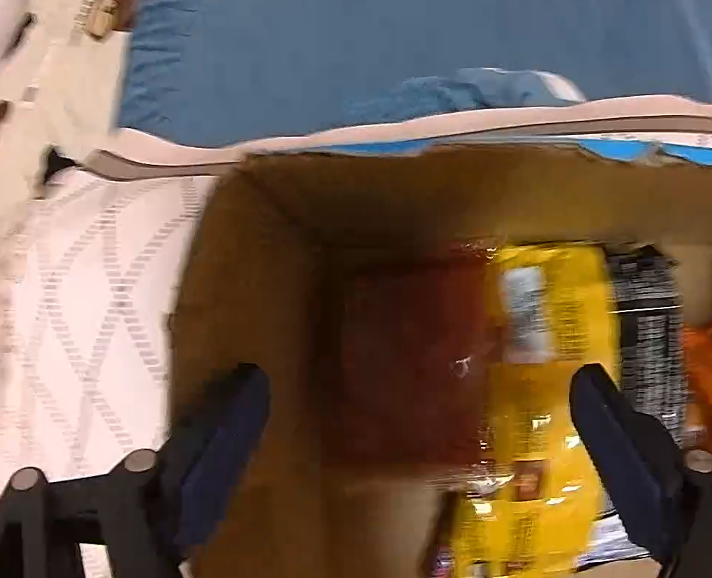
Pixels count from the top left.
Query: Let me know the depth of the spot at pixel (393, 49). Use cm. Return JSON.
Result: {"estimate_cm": 57.5}
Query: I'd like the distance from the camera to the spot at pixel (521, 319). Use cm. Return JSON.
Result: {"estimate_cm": 15.3}
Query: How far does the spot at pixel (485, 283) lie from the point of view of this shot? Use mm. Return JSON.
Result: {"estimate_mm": 160}
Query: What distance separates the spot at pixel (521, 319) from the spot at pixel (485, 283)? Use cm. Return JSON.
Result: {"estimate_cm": 1.9}
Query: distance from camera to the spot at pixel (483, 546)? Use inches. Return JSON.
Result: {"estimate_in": 6.0}
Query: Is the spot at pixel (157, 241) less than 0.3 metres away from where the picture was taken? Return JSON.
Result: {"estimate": true}
